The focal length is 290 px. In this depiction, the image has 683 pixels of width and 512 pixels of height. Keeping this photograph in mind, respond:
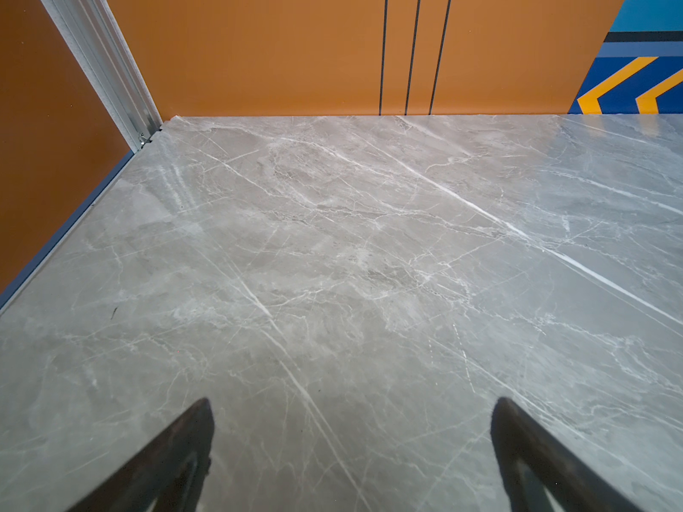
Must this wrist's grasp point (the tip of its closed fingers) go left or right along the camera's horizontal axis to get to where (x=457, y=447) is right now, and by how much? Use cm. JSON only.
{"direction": "right", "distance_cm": 5.6}

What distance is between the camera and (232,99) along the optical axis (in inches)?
16.17

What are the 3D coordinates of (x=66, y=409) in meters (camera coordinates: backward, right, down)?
(-0.171, -0.153, 0.081)

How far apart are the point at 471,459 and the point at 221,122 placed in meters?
0.434

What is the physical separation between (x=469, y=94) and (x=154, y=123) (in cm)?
45.5

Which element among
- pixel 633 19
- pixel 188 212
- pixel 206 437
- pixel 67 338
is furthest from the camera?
pixel 633 19

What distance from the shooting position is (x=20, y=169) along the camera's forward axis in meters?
0.284

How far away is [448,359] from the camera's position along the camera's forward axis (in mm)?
175

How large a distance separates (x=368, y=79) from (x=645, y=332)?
381 millimetres

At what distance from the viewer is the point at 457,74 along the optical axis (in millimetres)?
380

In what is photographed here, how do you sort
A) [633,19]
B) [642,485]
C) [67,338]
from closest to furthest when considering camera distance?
1. [642,485]
2. [67,338]
3. [633,19]

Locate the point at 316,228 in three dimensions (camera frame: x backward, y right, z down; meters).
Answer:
(-0.255, -0.021, -0.023)

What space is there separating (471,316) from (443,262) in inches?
1.86

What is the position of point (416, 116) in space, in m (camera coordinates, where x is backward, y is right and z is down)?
(-0.389, 0.106, -0.181)

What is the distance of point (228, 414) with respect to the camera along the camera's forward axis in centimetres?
16.4

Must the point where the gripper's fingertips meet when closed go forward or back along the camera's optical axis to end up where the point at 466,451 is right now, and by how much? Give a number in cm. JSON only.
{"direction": "forward", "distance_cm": 5.1}

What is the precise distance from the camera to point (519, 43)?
1.154ft

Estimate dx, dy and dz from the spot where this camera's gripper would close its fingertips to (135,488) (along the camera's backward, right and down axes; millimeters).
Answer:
(32, -48, -4)

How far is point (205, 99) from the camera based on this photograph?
1.353ft

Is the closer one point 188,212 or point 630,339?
point 630,339

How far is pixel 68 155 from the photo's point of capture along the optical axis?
0.329 metres

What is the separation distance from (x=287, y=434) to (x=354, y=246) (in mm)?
133

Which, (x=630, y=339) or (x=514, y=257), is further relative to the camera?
(x=514, y=257)

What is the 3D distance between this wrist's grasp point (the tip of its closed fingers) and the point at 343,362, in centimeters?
8.5

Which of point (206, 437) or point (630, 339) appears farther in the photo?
point (630, 339)

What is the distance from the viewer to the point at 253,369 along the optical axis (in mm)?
179

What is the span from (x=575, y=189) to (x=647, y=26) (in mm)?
260
